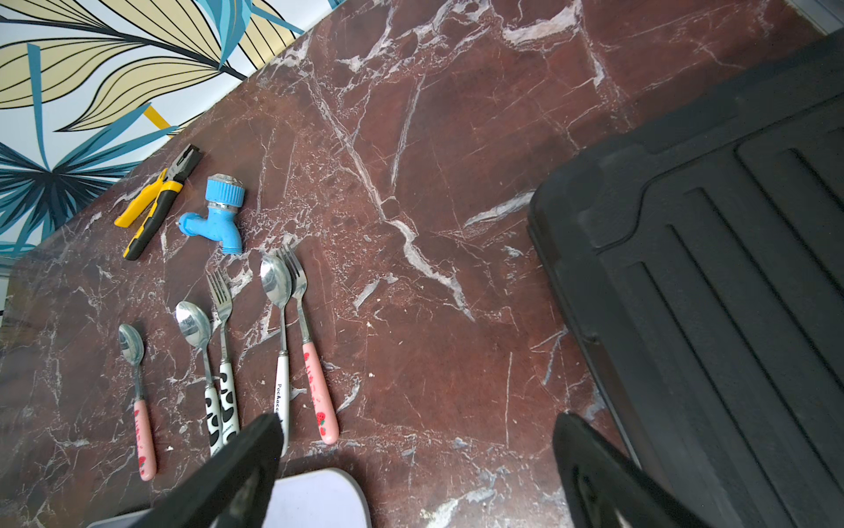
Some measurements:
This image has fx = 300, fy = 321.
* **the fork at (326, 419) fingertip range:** 0.19 metres
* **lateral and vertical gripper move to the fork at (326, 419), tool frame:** left 0.08 metres; down 0.14 metres
